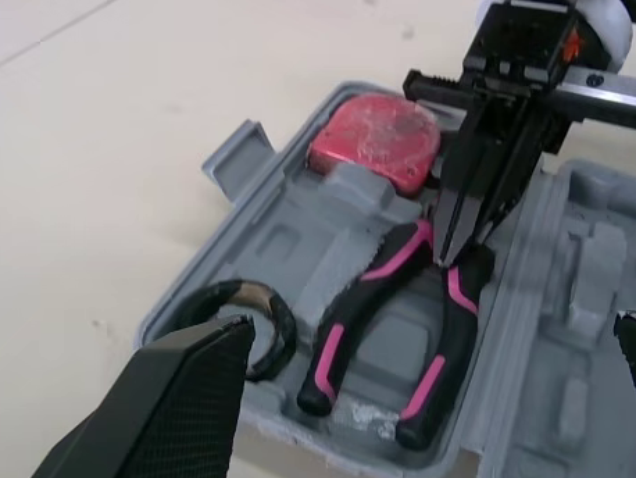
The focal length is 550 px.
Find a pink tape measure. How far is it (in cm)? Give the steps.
Position in the image: (375, 139)
Endpoints: (325, 126), (437, 153)
Size in the image = √((437 − 325)² + (153 − 126)²) = 115 px
True size ≈ 5.9 cm
Depth = focal length × true size ÷ size in the image = 550 × 5.9 ÷ 115 = 28.2 cm
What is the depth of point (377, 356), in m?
0.21
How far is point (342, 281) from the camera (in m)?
0.23
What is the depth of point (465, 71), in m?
0.21
